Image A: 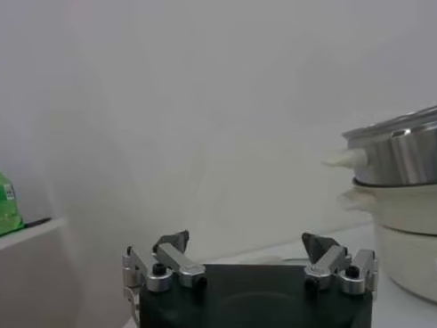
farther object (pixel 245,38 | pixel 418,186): pixel 245,38
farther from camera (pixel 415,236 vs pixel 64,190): pixel 64,190
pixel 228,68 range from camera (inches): 27
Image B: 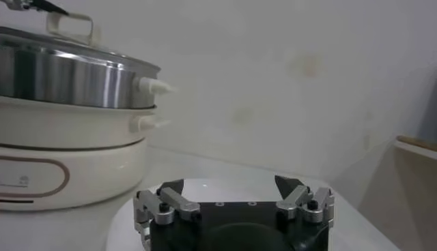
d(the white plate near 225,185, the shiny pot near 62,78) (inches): 12
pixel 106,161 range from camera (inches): 13
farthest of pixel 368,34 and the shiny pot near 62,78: pixel 368,34
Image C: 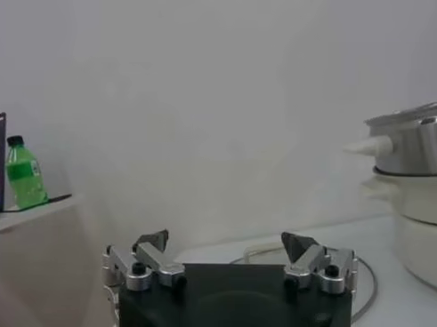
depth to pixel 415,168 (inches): 13
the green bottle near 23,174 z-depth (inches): 25
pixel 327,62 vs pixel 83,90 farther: pixel 83,90
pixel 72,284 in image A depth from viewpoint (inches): 33
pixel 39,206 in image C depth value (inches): 25
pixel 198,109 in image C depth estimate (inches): 28
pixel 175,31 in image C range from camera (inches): 28
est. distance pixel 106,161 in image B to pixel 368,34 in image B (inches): 28
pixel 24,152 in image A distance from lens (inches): 32
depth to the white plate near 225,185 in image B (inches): 17
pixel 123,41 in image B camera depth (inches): 26
